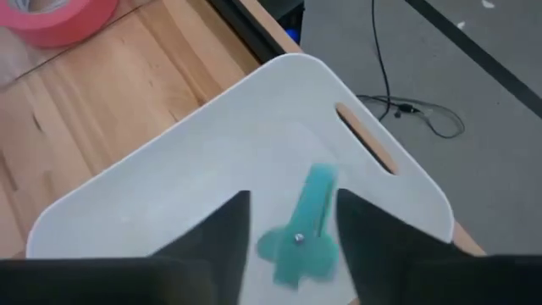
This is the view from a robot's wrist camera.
fingertips to the red-pink tape roll at (x=50, y=17) along approach axis: 7.5 in
lateral and vertical gripper move to the red-pink tape roll at (x=50, y=17): left by 8.5 in / up by 3.4 in
